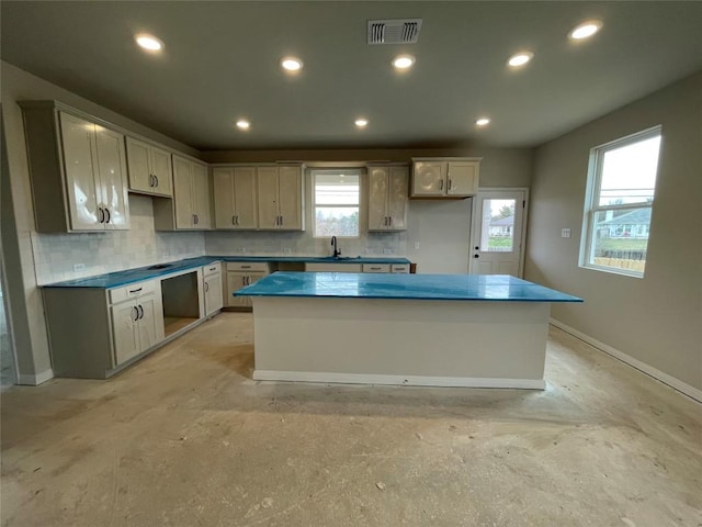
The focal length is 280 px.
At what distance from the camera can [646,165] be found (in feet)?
9.66

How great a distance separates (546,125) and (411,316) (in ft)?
10.8

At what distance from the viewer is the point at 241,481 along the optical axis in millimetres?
1599

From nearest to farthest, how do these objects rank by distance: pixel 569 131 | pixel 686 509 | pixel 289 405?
pixel 686 509, pixel 289 405, pixel 569 131

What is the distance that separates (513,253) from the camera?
4.97m

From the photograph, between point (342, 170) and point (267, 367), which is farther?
point (342, 170)

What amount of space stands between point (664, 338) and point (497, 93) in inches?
112

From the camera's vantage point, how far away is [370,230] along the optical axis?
482cm

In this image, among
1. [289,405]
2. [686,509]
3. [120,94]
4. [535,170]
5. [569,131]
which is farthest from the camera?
[535,170]

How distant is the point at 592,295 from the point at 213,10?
470cm

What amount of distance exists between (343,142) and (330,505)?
14.5ft

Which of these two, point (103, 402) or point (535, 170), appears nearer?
point (103, 402)

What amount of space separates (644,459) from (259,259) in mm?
4684

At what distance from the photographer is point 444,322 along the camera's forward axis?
248 centimetres

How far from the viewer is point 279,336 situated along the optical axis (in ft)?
8.49

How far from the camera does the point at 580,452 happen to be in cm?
181

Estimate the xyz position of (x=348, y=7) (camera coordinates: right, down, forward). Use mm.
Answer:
(-17, -1583, 1737)

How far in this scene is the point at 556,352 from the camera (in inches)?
128

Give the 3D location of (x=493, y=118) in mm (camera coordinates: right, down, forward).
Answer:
(1752, -1792, 3467)

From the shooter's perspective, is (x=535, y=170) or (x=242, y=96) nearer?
(x=242, y=96)

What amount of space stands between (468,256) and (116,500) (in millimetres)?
5055

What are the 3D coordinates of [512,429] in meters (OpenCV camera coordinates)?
(1.16, 1.19, 2.01)

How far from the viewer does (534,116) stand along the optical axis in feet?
11.2
